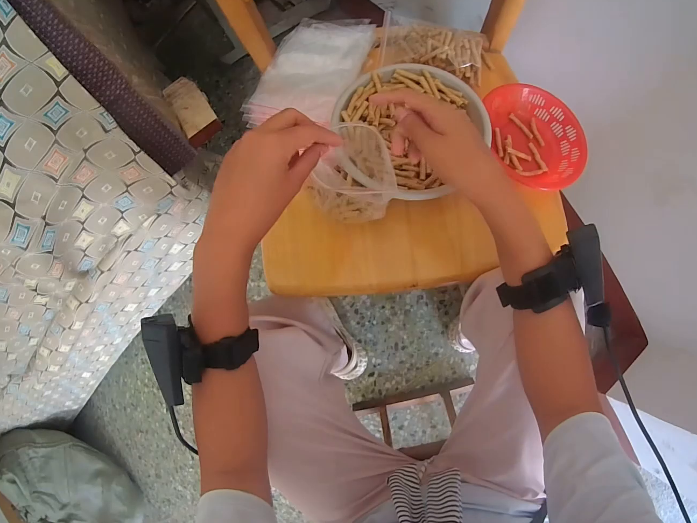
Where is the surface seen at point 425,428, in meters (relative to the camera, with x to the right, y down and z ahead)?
(0.201, 0.451, 0.793)

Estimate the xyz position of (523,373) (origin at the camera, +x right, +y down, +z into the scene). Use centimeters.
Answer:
(16.7, 10.8, 27.2)

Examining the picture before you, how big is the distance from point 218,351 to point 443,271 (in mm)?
284

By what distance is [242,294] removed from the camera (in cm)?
26.7

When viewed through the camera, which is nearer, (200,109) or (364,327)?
(200,109)

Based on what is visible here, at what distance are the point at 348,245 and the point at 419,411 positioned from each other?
592mm

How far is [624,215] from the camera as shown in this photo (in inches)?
23.86

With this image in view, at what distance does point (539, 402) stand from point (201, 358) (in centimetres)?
30.2

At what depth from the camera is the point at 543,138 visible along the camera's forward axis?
40.1 cm

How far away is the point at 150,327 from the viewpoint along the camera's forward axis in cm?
21.5

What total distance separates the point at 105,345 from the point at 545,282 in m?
1.055

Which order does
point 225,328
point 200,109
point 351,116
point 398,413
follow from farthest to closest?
point 398,413
point 200,109
point 351,116
point 225,328

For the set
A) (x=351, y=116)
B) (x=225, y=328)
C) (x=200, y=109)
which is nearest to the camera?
(x=225, y=328)

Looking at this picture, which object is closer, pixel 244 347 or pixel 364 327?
pixel 244 347

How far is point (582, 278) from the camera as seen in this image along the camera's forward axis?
0.234 metres

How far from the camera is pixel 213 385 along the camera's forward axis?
252mm

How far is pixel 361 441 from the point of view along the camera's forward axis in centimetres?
37.5

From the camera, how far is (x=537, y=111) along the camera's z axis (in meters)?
0.400

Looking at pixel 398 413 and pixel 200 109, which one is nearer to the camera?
pixel 200 109

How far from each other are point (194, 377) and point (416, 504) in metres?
0.278

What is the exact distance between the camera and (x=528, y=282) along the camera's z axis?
24.1 centimetres

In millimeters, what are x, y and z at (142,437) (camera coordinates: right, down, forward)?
(-773, 628, 912)

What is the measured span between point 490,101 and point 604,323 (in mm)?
319
